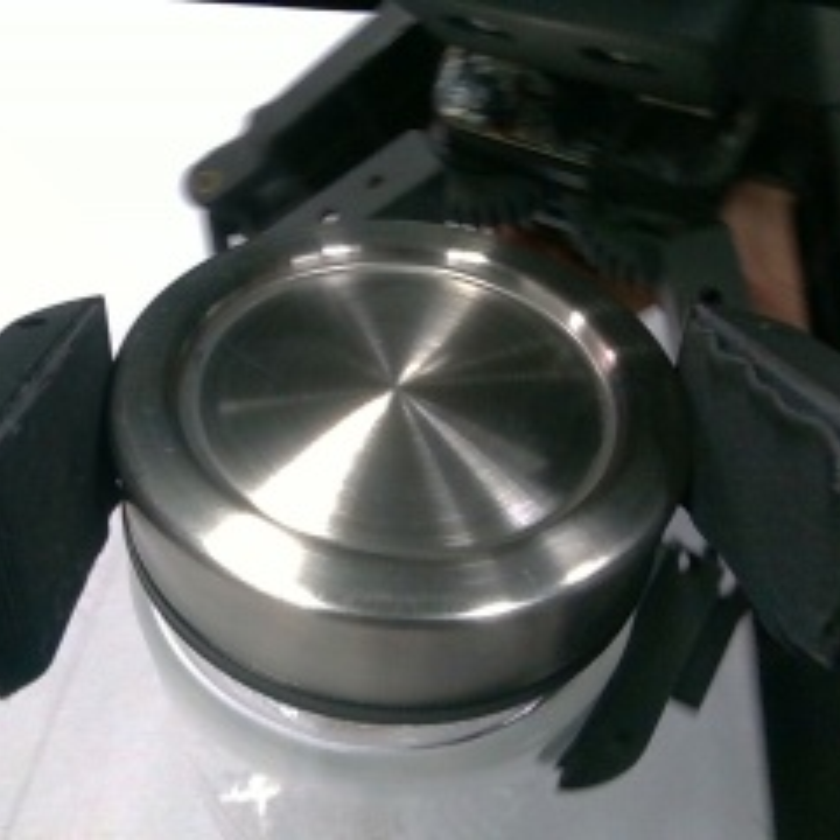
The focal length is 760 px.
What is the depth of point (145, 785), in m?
0.215
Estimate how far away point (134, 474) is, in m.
0.088
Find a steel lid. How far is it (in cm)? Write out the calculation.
Location: (393, 404)
Endpoints: (120, 470), (684, 470)
Size in pixels = 684 − 120 = 564 px
Actual size ≈ 6.8 cm
Depth = focal length × actual size / size in pixels = 760 × 6.8 / 564 = 9.2 cm
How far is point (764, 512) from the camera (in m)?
0.087
